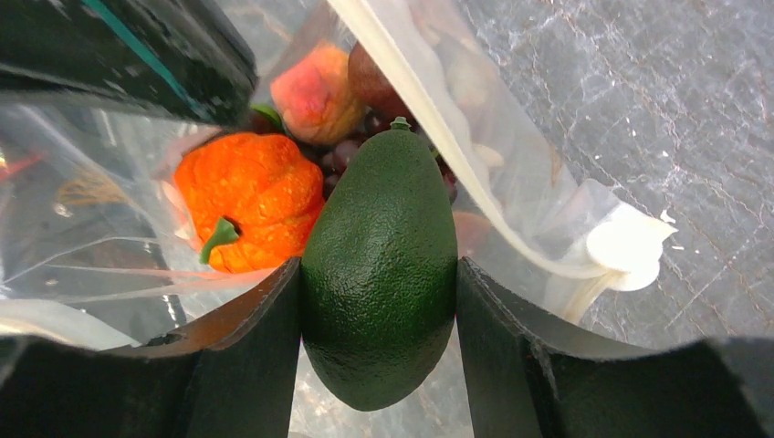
Is the green fruit located at x=380, y=253's width bigger than 4 inches? no
Quick question, how long is the green fruit located at x=380, y=253, in inches? around 4 inches
What is the depth value of the green fruit located at x=380, y=253, in inches? around 5 inches
